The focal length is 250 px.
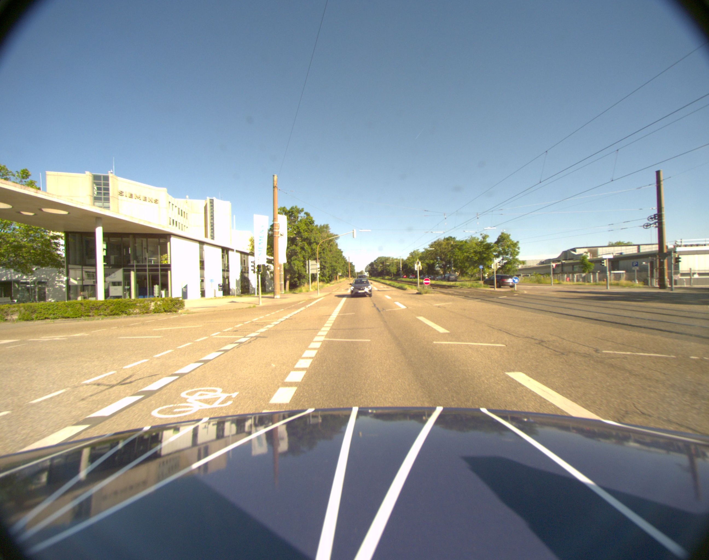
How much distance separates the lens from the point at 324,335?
7.70 metres

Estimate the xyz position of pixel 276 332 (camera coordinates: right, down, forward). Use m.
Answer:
(-2.65, 1.64, 8.27)

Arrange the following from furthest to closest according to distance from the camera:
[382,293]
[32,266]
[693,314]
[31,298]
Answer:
[31,298], [32,266], [382,293], [693,314]

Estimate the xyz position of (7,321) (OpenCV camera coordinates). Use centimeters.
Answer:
(-1845, 205, 1320)

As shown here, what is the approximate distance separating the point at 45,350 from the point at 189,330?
11.2ft

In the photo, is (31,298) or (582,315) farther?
(31,298)

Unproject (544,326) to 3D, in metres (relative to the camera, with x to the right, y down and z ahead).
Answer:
(6.13, 1.43, 8.08)

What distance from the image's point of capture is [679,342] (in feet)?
19.4

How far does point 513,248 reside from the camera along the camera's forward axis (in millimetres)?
48006

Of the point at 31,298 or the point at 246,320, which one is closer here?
the point at 246,320

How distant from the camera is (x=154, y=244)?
104 feet

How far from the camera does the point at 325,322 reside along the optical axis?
9909 millimetres

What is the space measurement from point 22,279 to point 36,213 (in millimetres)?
24190

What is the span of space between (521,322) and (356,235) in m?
19.3

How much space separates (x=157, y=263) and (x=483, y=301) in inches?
1495

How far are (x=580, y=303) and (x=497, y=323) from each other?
29.4ft

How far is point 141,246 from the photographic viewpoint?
29.3 metres

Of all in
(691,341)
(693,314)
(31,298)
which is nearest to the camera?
(691,341)

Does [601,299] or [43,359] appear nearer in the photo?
[43,359]

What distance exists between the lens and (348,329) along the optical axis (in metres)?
8.53

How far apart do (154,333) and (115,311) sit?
6.99 meters

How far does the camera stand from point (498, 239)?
51.2 metres

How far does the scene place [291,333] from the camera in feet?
26.4
